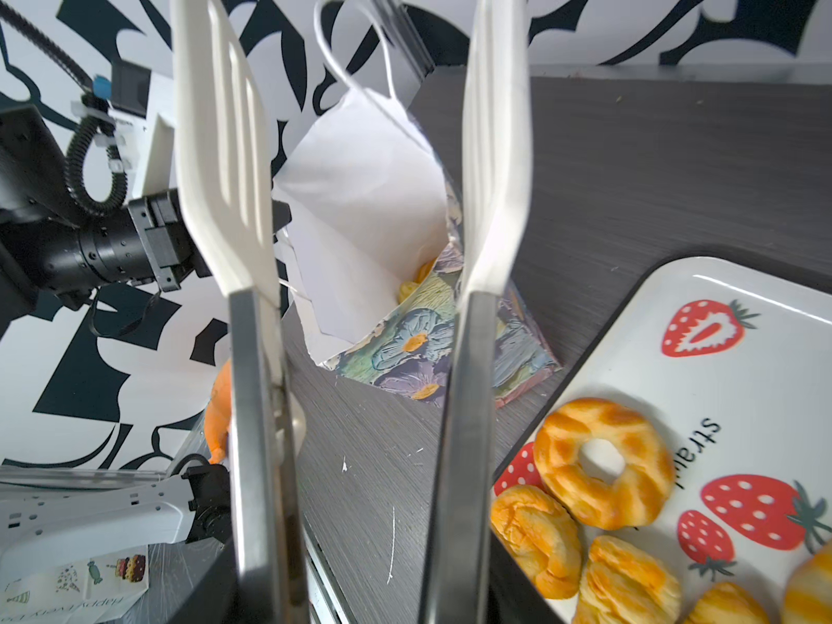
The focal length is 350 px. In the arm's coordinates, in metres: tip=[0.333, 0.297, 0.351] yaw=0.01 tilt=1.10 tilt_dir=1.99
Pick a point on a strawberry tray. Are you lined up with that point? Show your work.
Strawberry tray: at (742, 358)
Spot straight below the gripper: (361, 515)
Offset right in the picture ≈ 0.148 m
Offset up in the picture ≈ 0.106 m
Picture right, in the arm's axes = (cos(yaw), sin(yaw)) = (cos(0.01), sin(0.01)) = (1.000, 0.010)
Picture up, in the arm's axes = (-sin(yaw), cos(yaw)) = (-0.010, 1.000)
Move = offset right × picture right + offset up × picture up = 0.148 × (1.000, 0.010) + 0.106 × (-0.010, 1.000) = (0.147, 0.107) m
Goal = tip + move = (0.333, 0.297) + (0.147, 0.107) = (0.480, 0.404) m
Length of the move = √(0.147² + 0.107²) = 0.182 m
Lined up (within 0.02 m)? 0.182 ≥ 0.02, so no
